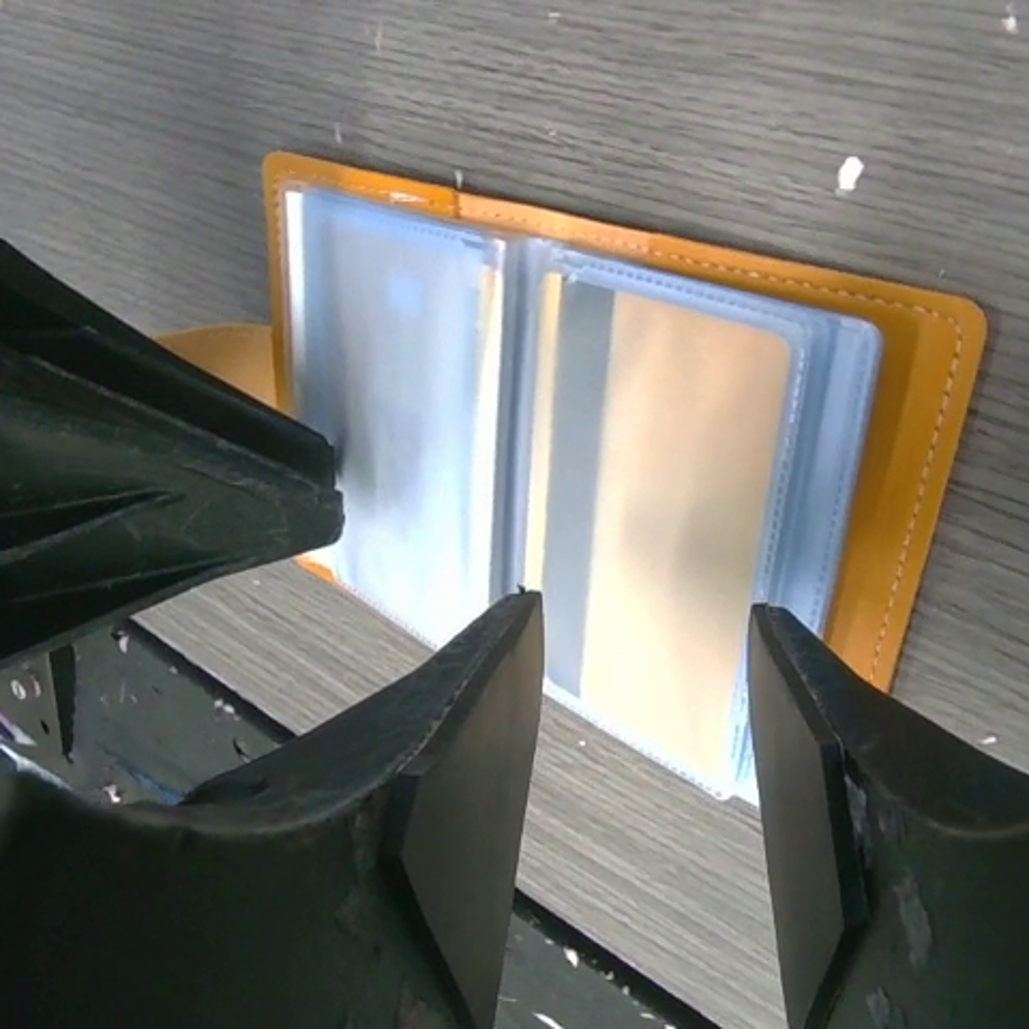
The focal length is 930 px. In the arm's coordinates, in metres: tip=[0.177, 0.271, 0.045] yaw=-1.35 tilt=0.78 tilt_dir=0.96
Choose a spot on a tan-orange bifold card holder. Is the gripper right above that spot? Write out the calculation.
Tan-orange bifold card holder: pixel (931, 322)
Spot straight below the gripper: (712, 575)
Error right in the picture ≈ 0.033 m
Error up in the picture ≈ 0.048 m
Picture right, in the arm's axes = (cos(yaw), sin(yaw)) = (cos(-1.35), sin(-1.35)) = (0.219, -0.976)
Picture up, in the arm's axes = (-sin(yaw), cos(yaw)) = (0.976, 0.219)
Move = error right × picture right + error up × picture up = 0.033 × (0.219, -0.976) + 0.048 × (0.976, 0.219) = (0.054, -0.022) m
New position = tip + move = (0.177, 0.271) + (0.054, -0.022) = (0.231, 0.249) m
Distance to move = √(0.054² + (-0.022)²) = 0.058 m
Lined up (within 0.02 m)? 0.058 ≥ 0.02, so no
